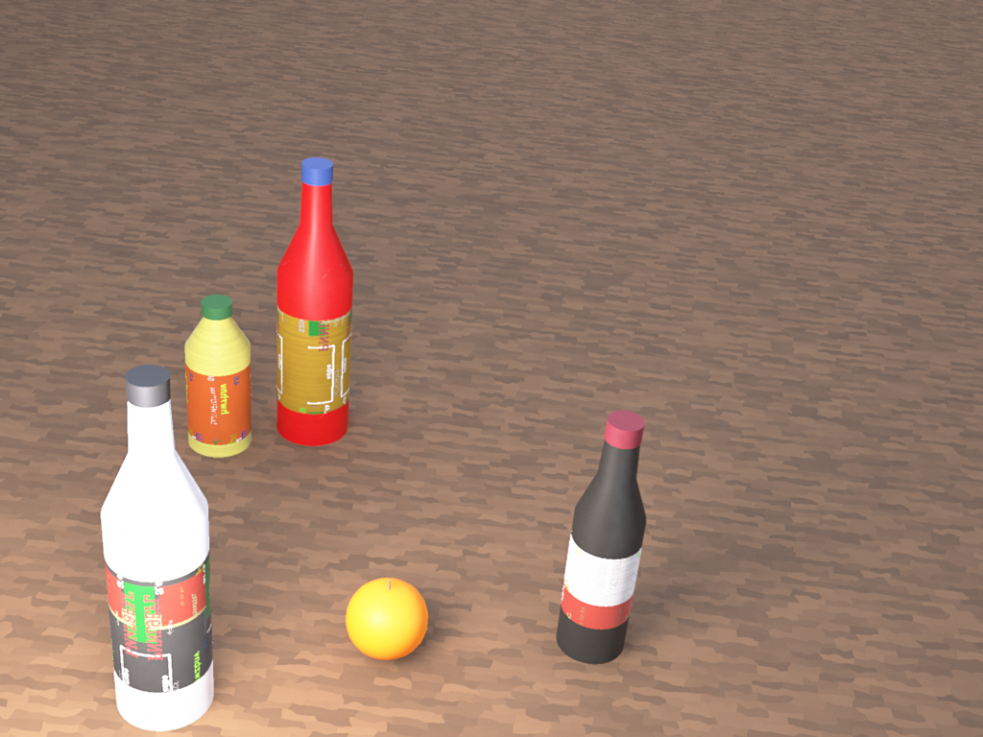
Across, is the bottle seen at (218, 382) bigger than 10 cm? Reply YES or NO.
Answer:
NO
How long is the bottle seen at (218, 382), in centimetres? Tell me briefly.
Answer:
Somewhere around 17 cm.
